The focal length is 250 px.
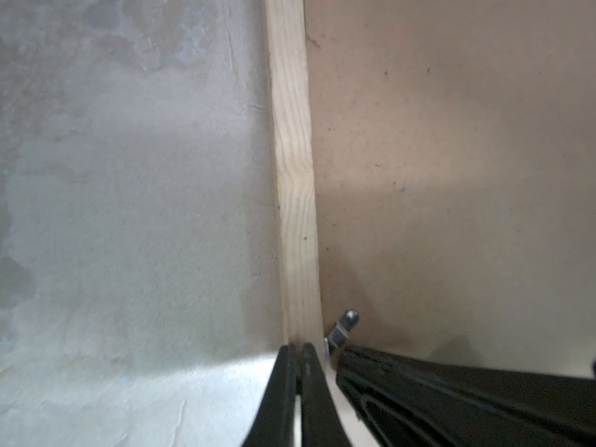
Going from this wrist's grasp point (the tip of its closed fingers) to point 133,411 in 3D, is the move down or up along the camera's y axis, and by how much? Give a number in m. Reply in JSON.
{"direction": "down", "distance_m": 0.026}

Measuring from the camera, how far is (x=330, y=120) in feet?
0.361

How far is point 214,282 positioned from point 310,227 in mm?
47

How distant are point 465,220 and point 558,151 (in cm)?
6.2

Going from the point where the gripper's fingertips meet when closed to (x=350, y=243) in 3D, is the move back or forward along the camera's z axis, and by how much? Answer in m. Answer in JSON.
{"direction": "forward", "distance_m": 0.020}

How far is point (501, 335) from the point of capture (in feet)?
0.433

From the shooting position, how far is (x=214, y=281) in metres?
0.108

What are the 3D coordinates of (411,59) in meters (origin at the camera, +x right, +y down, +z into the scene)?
(0.052, -0.071, 0.113)

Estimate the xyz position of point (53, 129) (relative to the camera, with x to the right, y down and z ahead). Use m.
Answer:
(-0.094, -0.034, 0.095)

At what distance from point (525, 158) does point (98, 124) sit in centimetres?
19.6

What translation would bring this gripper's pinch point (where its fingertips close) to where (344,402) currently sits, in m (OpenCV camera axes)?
(0.022, 0.028, 0.021)

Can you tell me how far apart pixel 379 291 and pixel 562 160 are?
117 mm

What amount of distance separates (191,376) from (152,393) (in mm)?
17

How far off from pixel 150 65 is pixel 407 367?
146 mm

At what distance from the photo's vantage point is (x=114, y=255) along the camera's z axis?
101 millimetres

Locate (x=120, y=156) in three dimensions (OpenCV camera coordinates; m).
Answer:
(-0.070, -0.025, 0.099)

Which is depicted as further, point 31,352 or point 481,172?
point 481,172

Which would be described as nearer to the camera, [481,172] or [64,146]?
[64,146]

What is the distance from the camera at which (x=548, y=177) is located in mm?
129

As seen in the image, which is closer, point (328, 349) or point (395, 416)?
point (395, 416)

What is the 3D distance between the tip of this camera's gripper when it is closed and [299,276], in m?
0.029

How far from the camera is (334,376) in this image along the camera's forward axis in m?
0.112

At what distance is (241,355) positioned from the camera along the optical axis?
112 millimetres

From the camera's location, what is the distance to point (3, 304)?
97 mm

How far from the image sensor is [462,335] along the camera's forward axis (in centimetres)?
12.9
